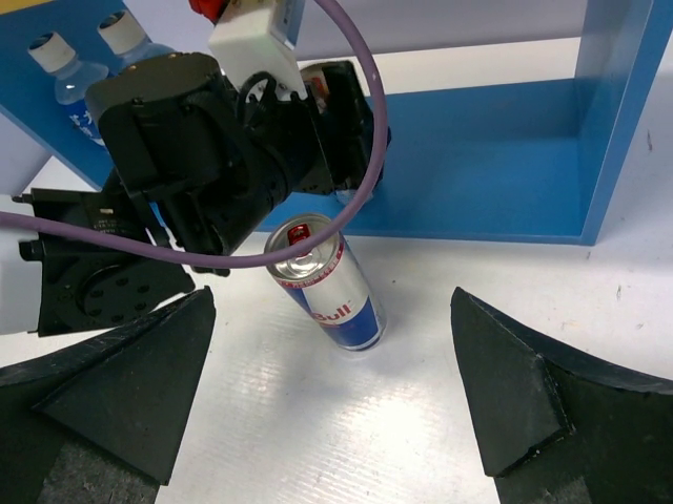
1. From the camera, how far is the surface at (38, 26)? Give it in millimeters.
It's about 367 mm away.
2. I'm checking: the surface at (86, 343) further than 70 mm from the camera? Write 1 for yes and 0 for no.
1
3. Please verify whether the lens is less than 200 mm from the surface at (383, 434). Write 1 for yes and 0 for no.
0
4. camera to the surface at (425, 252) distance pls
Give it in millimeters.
Estimated at 385 mm.
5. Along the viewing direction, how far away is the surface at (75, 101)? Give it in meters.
Around 0.382 m.
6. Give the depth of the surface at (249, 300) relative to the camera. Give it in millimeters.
Approximately 418 mm.
